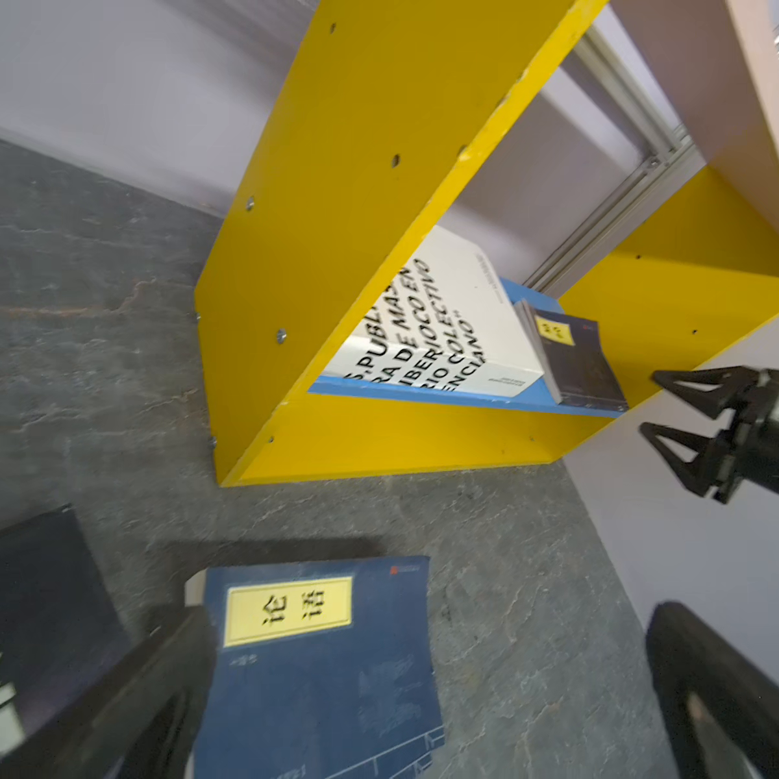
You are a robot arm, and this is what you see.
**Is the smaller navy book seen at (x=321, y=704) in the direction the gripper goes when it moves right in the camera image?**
no

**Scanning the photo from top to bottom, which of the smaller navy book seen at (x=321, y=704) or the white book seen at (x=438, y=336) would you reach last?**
the smaller navy book

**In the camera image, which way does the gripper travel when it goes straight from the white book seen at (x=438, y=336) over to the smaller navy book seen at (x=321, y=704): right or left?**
left

